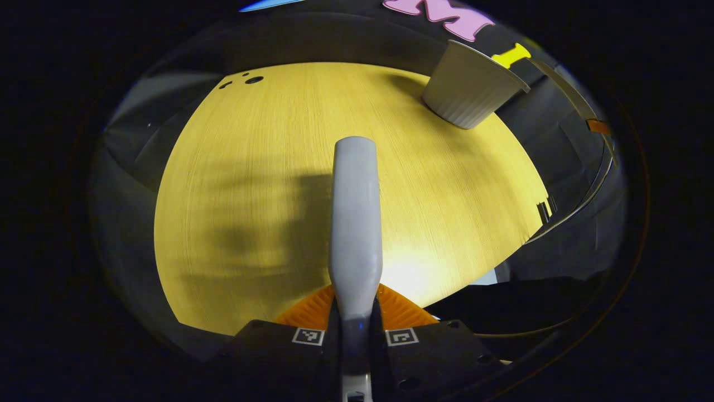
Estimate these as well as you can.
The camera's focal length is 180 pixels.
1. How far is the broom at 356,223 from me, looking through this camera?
4.0 in.
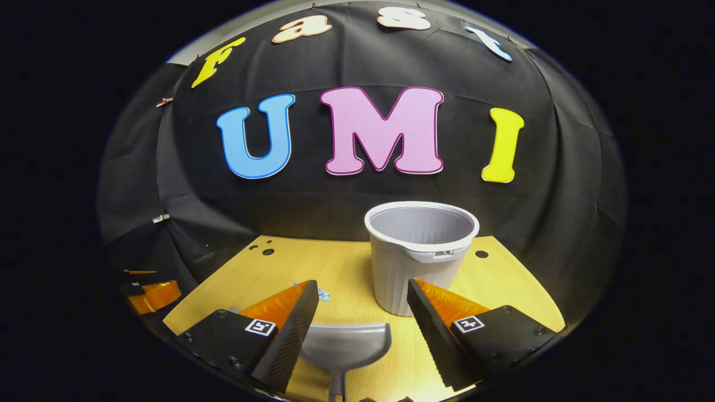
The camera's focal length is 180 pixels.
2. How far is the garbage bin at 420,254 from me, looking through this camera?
8.7 in.
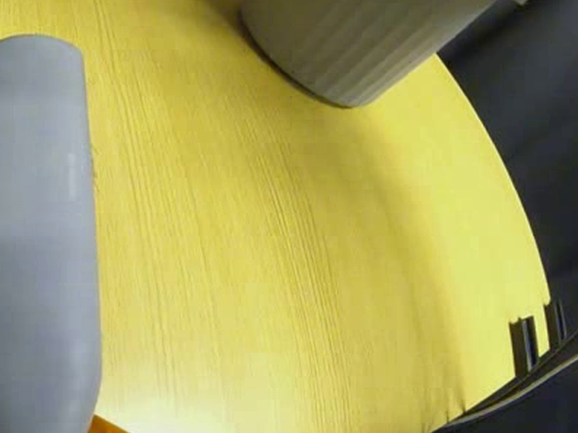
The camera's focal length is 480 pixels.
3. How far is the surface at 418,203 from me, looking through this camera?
15.6 in.
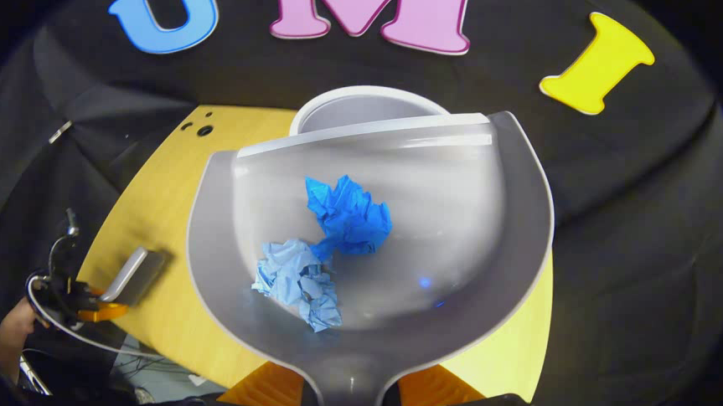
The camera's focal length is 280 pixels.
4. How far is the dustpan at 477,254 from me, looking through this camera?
5.3 in.
